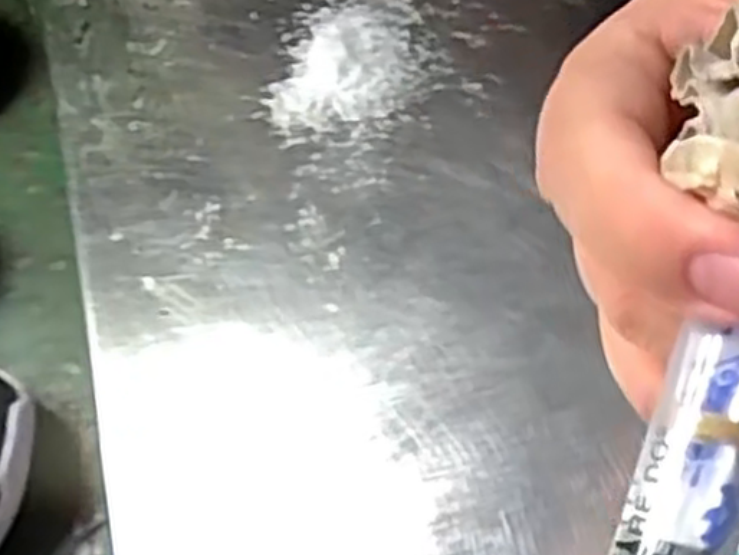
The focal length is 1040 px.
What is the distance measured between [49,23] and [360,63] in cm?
13.8

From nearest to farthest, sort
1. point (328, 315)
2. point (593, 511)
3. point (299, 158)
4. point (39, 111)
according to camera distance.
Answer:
point (593, 511) → point (328, 315) → point (299, 158) → point (39, 111)

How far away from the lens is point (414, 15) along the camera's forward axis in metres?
0.424

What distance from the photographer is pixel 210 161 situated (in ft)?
1.323

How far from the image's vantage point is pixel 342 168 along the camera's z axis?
39.2 cm

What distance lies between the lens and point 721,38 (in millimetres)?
166

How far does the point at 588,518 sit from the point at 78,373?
0.200 metres

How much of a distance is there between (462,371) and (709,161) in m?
0.212

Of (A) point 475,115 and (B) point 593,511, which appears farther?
(A) point 475,115

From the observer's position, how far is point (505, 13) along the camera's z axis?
0.418m

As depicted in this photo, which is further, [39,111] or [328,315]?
[39,111]

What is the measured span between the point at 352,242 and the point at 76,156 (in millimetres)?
118

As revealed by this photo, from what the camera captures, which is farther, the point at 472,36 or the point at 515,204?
the point at 472,36

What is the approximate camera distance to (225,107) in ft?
1.365

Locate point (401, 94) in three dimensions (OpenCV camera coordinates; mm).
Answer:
(13, -72, 404)

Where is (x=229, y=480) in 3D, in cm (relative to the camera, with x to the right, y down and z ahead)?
(-4.2, 6.3, 33.8)

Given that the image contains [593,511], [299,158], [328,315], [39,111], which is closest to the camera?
[593,511]

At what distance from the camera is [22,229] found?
44.1 cm

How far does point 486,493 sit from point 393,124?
0.149 metres

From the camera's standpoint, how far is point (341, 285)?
367 millimetres

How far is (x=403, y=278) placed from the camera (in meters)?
0.365

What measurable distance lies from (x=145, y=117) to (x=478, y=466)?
0.197 metres

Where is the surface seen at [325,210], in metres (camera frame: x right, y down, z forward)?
(-0.015, -0.025, 0.384)
